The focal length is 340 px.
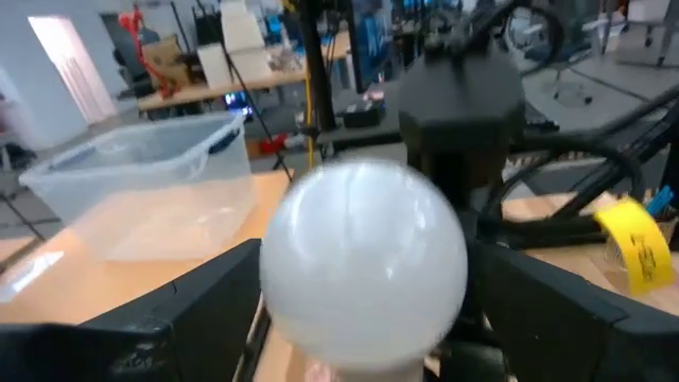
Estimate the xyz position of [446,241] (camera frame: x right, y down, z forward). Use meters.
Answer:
(0.028, 0.013, 0.094)

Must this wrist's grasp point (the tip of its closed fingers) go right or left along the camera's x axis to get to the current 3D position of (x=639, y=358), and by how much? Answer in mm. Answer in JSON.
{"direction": "right", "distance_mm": 38}

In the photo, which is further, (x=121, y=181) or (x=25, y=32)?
(x=25, y=32)

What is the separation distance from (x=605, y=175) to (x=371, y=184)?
67.2 centimetres

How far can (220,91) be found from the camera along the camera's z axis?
7.142 ft

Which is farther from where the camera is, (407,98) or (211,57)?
(211,57)

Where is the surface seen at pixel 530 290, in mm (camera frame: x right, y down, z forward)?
(44, 22, 80)

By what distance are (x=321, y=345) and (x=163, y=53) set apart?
8.945 feet

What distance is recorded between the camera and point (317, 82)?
1.05 metres

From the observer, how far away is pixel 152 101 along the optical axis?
2363 mm

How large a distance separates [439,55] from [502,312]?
142mm

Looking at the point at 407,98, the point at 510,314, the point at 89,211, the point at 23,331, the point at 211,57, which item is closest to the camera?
the point at 23,331

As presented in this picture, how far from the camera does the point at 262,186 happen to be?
3.788 ft

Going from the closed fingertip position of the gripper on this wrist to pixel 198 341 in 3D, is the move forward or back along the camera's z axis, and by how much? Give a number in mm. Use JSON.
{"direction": "back", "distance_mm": 45}

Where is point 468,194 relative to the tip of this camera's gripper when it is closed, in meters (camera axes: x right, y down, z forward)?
(0.066, -0.019, 0.098)

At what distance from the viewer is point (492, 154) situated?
0.579 ft

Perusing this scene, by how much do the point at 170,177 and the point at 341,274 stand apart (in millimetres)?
670

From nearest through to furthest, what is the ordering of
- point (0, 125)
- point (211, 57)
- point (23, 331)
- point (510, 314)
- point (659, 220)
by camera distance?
point (23, 331) → point (510, 314) → point (659, 220) → point (211, 57) → point (0, 125)

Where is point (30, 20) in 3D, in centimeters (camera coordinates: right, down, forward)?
(-407.0, -226.4, 444.4)

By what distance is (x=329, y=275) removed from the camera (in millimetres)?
87

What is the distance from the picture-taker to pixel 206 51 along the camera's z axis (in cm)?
210.5

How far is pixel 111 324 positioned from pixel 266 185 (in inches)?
44.33

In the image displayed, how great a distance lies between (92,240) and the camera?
32.54 inches

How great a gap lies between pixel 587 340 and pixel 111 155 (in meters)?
1.12

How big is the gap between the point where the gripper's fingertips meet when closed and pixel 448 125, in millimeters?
87

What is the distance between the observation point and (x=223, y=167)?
2.594 ft

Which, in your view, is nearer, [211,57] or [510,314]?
[510,314]
